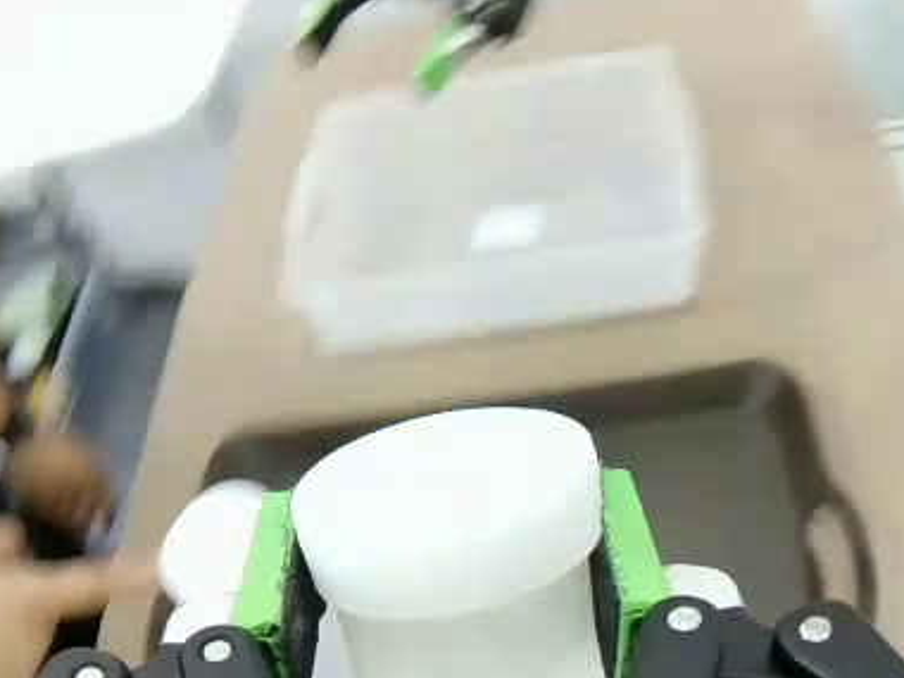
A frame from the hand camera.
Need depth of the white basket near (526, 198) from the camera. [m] Approximately 0.679 m.
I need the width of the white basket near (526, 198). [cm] Approximately 30.0 cm.
